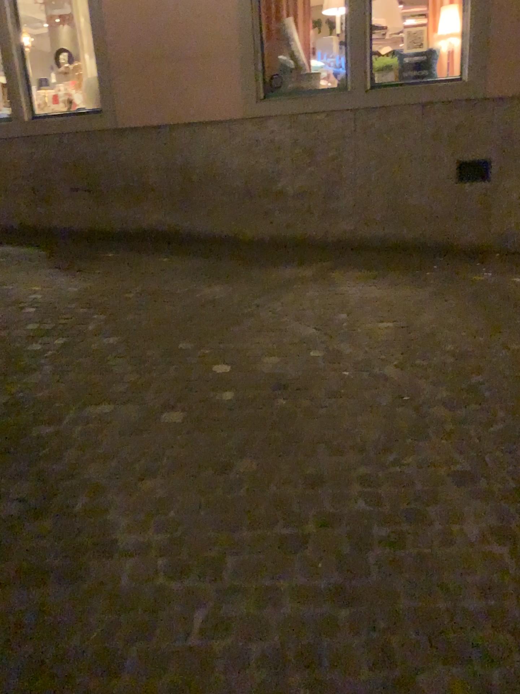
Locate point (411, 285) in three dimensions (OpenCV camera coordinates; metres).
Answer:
(1.19, -0.42, 4.47)

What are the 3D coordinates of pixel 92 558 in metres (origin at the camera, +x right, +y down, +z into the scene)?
(-0.52, 0.68, 1.79)

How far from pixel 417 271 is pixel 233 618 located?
3.78 meters

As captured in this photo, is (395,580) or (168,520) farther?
(168,520)

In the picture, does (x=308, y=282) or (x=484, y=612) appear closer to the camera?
(x=484, y=612)

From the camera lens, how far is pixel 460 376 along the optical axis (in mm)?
2943

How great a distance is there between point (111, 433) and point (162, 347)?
974 millimetres

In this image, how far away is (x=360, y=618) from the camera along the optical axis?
1568 mm

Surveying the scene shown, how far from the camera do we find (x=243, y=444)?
2.38 meters

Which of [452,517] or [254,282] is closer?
[452,517]

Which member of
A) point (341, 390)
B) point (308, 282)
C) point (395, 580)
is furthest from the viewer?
point (308, 282)

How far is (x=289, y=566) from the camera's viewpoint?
174cm

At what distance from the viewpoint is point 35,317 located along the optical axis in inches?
151

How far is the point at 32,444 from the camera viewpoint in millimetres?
2416

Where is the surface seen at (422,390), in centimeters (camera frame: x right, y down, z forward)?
(80, 25, 283)

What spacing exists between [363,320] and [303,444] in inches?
63.2

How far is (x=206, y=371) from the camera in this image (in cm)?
307

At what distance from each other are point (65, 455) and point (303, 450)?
0.97 meters

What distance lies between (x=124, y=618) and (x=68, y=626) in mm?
150

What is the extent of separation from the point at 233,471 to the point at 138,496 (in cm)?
36

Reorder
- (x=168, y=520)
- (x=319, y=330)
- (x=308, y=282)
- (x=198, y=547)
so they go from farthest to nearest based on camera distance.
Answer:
(x=308, y=282) → (x=319, y=330) → (x=168, y=520) → (x=198, y=547)

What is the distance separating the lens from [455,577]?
169 cm

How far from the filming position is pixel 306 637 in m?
1.51
